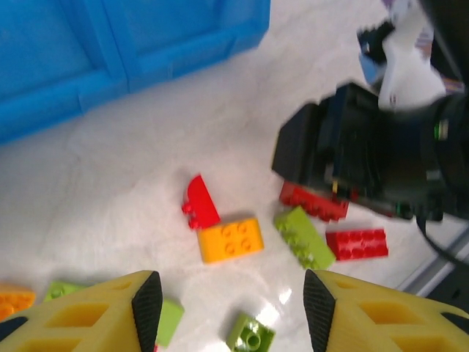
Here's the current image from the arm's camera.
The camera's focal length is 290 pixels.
With pixel x increasing to the right, is the image centre's x minus the red lego at 355,243's x-coordinate positive or negative? -> Negative.
Someone faces the lens and wants the lime green brick at 171,309. Starting from the lime green lego at 313,253, which way should they reach, their left or right? -> Right.
Relative to the lime green lego at 313,253, is the camera's pointing error a rightward one? -> No.
Suppose a straight sweep across the picture passes the lime green brick at 171,309 and then the red lego at 355,243. Does it end on the left or right side? -> Right.
